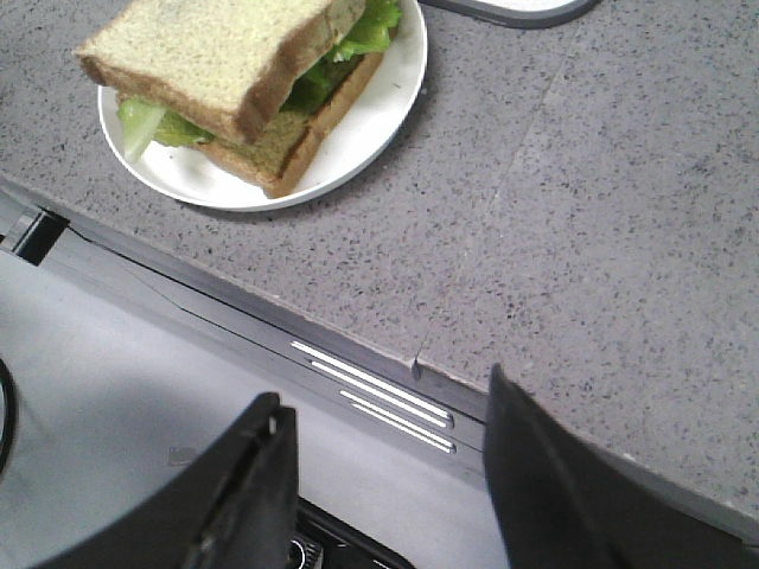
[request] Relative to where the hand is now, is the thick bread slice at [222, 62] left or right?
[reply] I'm going with left.
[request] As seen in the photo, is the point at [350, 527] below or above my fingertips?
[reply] The point at [350, 527] appears below the fingertips in the photo.
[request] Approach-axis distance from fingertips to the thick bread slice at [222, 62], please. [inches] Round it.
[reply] Looks like 7 in.
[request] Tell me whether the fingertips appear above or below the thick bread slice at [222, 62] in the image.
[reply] The fingertips appear below the thick bread slice at [222, 62] in the image.
